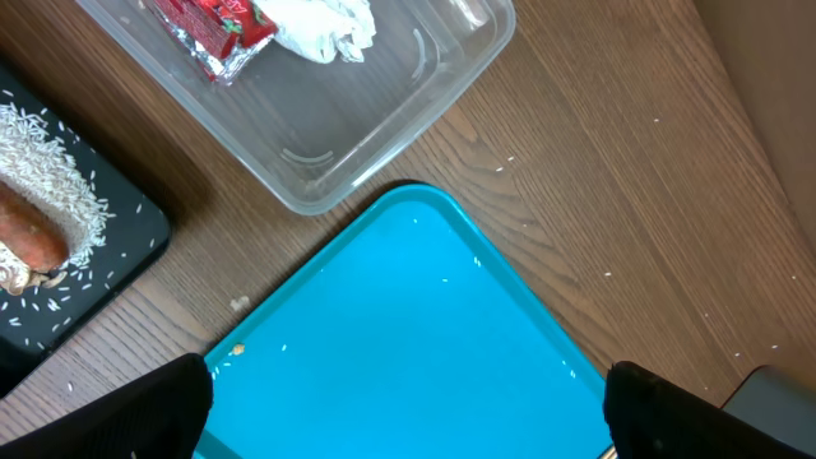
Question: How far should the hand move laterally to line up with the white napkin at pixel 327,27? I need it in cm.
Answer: left 5.6 cm

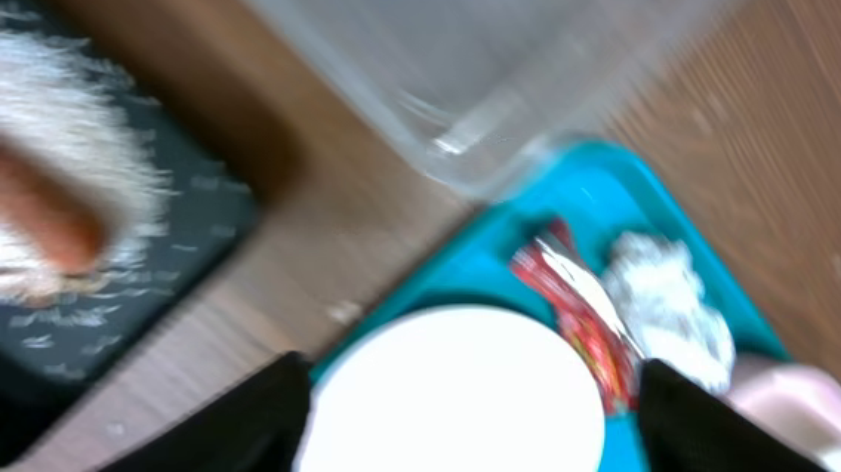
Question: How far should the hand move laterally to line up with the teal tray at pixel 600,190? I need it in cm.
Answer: right 7.8 cm

